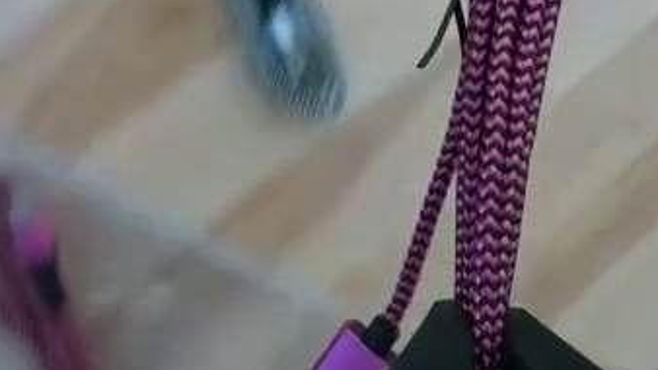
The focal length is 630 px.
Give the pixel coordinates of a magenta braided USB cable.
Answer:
[499, 121]

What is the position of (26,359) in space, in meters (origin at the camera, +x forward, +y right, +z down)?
(0.236, -0.104, 0.061)

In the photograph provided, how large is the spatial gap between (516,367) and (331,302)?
17.7 centimetres

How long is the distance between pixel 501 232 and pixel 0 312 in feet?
0.661

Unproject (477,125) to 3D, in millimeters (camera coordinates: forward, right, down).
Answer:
(90, 22, -9)

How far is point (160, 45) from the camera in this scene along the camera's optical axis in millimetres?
231

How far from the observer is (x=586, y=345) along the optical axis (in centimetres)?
28.0

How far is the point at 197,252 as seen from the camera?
0.242 metres

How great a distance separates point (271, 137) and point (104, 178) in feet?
0.192

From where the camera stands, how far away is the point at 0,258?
0.758 ft

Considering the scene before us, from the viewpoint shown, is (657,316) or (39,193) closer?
(39,193)

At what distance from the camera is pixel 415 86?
0.248 meters

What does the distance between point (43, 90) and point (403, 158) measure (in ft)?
0.415

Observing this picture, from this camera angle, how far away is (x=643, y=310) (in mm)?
283

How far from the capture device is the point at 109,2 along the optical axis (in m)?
0.226

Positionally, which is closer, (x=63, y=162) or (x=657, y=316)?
(x=63, y=162)

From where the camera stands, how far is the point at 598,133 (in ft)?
0.871
